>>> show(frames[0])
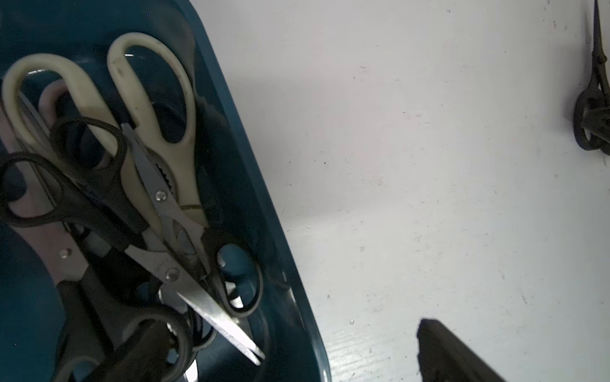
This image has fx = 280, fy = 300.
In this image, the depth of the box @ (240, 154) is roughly 12 cm.
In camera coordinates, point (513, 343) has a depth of 25 cm.
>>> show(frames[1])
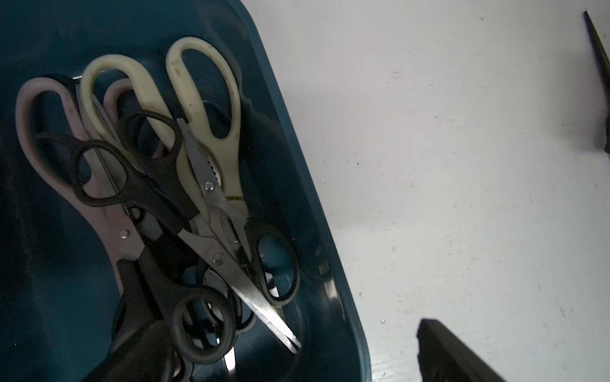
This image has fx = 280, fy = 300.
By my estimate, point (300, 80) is 21 cm from the camera.
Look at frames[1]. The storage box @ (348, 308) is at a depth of 13 cm.
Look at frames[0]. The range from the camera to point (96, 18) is 14 cm.
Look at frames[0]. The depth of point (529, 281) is 27 cm.
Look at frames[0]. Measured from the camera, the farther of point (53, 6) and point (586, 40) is point (586, 40).
